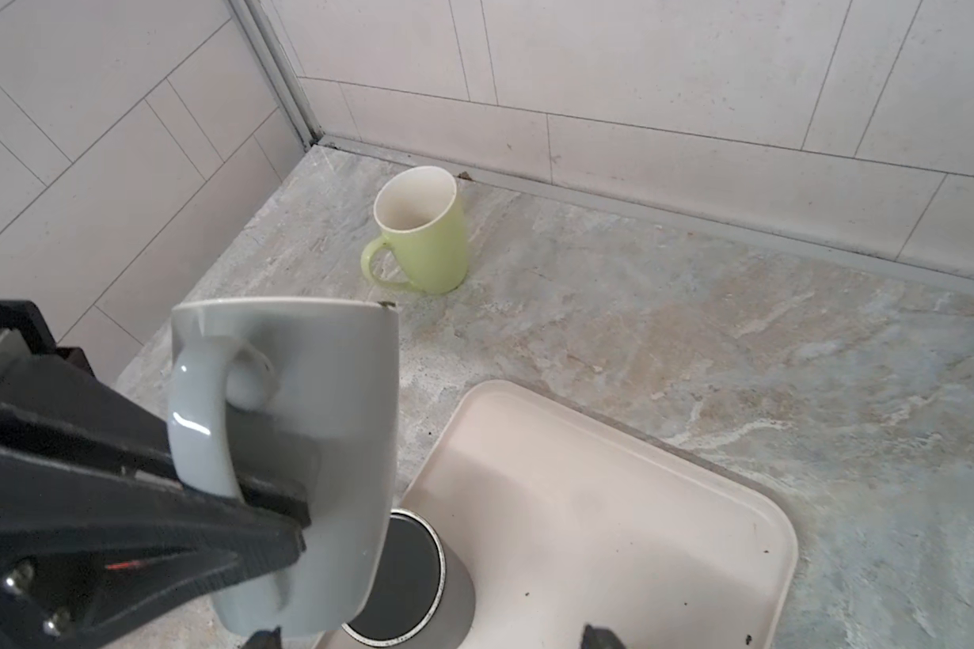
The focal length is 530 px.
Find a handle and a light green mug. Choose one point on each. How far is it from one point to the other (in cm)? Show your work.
Handle: at (221, 373), depth ≈ 13.5 cm
Light green mug: at (432, 268), depth ≈ 53.5 cm
Gap in the image plane ≈ 10.3 cm
Depth gap = 53.5 − 13.5 = 40.0 cm
Total distance = √(gap in the image plane² + depth gap²) = √(10.3² + 40.0²) = 41.3 cm
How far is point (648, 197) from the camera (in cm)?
58.1
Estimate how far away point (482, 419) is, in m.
0.48
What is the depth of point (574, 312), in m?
0.52
